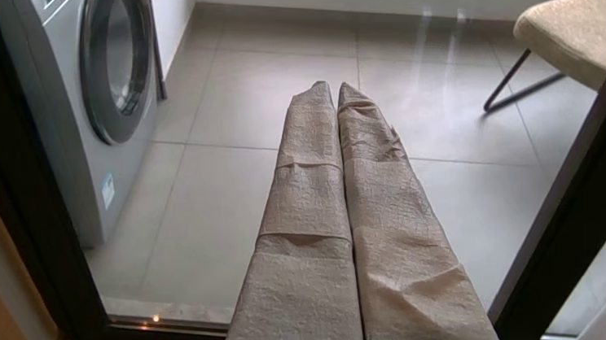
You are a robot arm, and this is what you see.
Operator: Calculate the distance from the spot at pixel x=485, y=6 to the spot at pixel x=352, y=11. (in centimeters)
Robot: 49.5 cm
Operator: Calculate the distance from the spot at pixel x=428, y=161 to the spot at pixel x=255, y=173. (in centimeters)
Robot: 52.3 cm
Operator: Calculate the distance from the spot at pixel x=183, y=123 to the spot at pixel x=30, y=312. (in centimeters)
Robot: 77.8 cm
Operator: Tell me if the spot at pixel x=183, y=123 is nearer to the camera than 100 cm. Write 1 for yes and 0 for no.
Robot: 0
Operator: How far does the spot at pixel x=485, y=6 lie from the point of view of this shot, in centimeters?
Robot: 198.9 cm
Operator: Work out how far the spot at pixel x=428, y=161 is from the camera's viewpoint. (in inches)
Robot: 64.4 in
